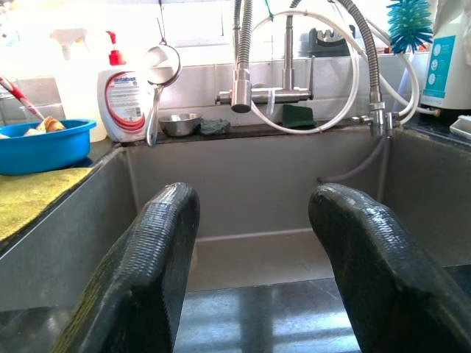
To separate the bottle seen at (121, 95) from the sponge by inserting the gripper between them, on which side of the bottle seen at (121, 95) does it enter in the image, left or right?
Right

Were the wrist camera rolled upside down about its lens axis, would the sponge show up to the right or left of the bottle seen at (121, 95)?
Left

